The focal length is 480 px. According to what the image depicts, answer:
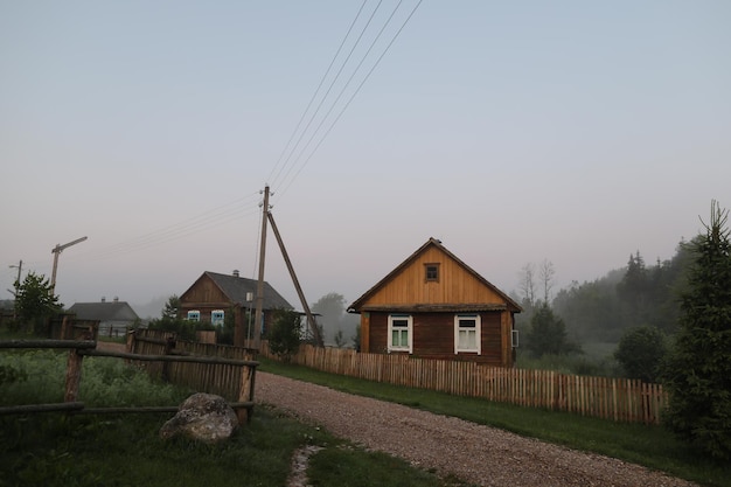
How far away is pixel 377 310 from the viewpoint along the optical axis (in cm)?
2689

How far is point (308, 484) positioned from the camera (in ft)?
22.7

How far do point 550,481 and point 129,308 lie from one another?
75.3 metres

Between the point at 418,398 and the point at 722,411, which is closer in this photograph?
the point at 722,411

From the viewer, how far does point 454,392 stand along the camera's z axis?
63.8ft

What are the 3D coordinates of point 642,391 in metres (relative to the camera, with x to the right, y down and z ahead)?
(8.52, 4.56, 14.79)

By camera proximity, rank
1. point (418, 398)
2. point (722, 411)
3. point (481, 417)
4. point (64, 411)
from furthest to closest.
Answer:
point (418, 398)
point (481, 417)
point (722, 411)
point (64, 411)

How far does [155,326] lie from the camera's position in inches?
1340

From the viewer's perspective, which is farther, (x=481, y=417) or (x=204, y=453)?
(x=481, y=417)

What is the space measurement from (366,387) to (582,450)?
1037cm

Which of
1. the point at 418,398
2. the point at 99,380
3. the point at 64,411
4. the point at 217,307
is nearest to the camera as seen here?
the point at 64,411

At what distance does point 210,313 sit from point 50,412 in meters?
42.6

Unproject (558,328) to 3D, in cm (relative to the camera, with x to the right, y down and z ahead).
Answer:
(2155, 951, 5369)

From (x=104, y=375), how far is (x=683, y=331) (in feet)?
43.2

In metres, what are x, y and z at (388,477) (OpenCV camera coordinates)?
(0.35, 3.63, 7.48)

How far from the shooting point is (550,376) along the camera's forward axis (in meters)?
17.1

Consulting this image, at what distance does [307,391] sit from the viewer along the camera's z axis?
16656 millimetres

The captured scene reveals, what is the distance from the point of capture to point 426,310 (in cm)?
2562

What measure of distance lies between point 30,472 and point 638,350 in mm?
34748

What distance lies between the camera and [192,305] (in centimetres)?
4859

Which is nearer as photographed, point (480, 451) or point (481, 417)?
point (480, 451)

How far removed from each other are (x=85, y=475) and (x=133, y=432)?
1.70 m

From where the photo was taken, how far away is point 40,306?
2609 cm
